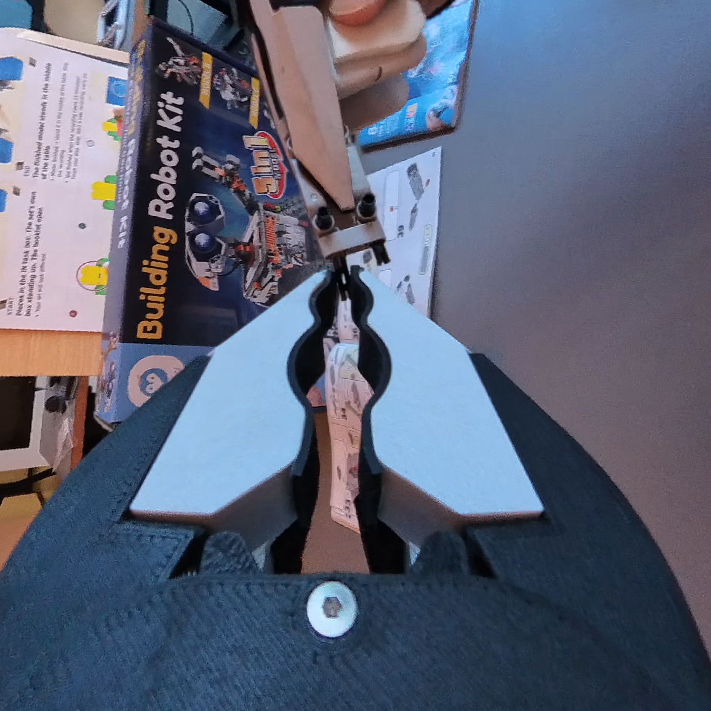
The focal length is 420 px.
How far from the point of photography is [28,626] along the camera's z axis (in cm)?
5.5

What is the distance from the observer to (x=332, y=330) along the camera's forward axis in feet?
1.524

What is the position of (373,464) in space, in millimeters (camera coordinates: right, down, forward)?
(3, 18, 74)

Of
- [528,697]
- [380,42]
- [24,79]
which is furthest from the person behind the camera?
[24,79]

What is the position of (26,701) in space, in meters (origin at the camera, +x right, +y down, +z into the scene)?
(-0.034, 0.035, 0.047)

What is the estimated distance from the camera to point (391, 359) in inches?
3.74

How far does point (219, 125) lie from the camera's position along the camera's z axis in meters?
0.348

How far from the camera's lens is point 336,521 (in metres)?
0.469

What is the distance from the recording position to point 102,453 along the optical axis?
75 millimetres

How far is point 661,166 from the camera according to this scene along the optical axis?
0.251m

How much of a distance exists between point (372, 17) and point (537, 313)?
0.229 metres

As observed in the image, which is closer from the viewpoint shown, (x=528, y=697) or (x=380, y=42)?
(x=528, y=697)

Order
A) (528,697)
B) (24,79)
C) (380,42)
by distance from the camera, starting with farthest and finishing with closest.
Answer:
(24,79), (380,42), (528,697)

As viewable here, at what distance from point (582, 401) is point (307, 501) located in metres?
0.259

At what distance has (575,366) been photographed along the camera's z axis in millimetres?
289

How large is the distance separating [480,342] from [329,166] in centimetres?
23.7

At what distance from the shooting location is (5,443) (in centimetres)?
138.6

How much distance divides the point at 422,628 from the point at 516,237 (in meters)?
0.316

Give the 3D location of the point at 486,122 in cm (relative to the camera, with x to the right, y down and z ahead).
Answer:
(11.0, -19.5, 33.8)

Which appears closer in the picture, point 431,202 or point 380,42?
point 380,42

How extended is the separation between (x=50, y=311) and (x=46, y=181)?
0.125 meters
